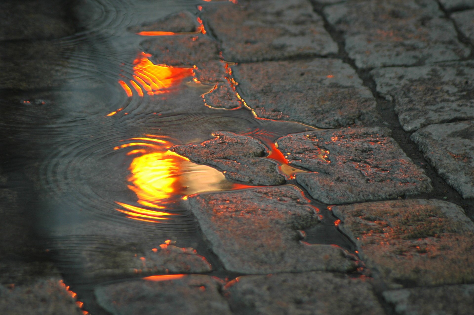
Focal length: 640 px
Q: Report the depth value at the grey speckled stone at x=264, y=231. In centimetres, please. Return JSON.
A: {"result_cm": 60.4}
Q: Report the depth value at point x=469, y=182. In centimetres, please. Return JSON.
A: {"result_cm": 66.7}
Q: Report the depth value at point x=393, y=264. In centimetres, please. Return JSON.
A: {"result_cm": 57.4}
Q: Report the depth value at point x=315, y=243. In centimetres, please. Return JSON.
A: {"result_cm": 60.1}
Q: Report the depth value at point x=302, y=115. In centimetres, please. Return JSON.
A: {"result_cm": 79.0}
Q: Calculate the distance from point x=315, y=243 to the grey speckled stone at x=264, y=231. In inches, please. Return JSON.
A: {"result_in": 1.9}
